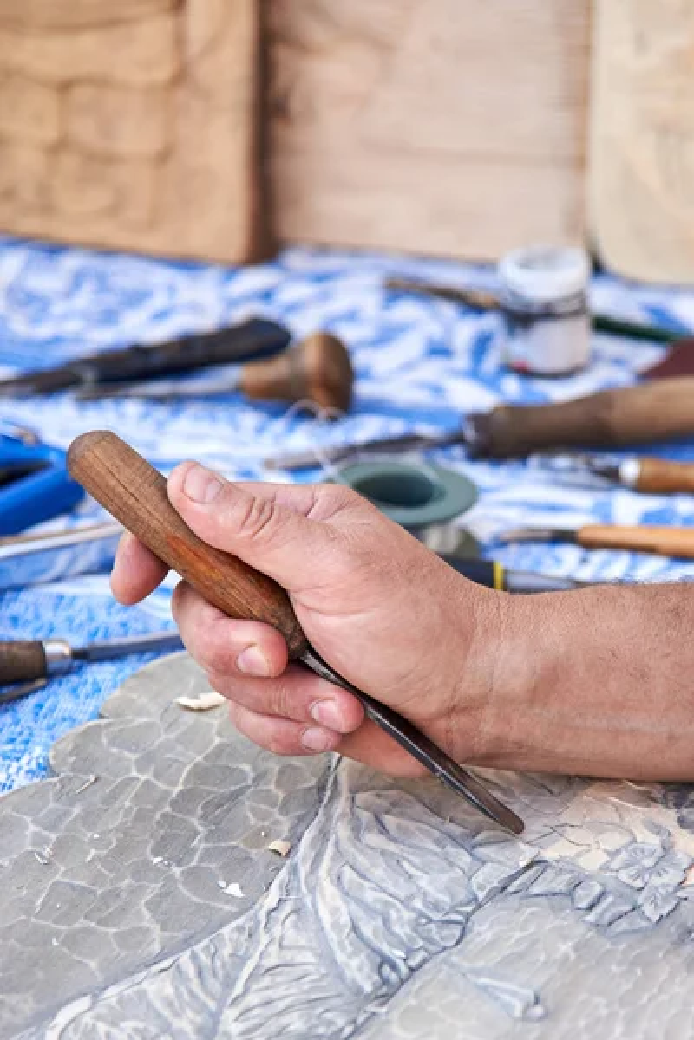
Would you mind estimating how wide the jar of white paint near (545, 309) is? A rough figure will do. Tell me briefly.
Close to 0.04 meters.
How long is the paint jar lid near (545, 273) at its longest point? A rough figure will do. Tell me briefly.
About 0.05 meters, I think.
Which has more distance from the camera: the carving tool near (242, 590) or the jar of white paint near (545, 309)? Answer in a sentence.
The farther one is the jar of white paint.
